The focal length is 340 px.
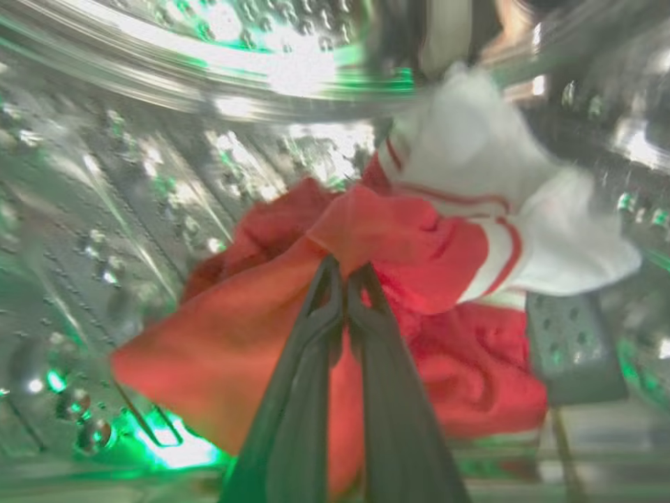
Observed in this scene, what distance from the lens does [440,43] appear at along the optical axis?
0.240 m

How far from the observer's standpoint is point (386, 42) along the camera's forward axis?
24.8 cm

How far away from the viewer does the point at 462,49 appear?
0.241 meters

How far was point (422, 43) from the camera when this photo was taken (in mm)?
244

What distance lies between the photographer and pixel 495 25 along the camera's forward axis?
0.758 ft
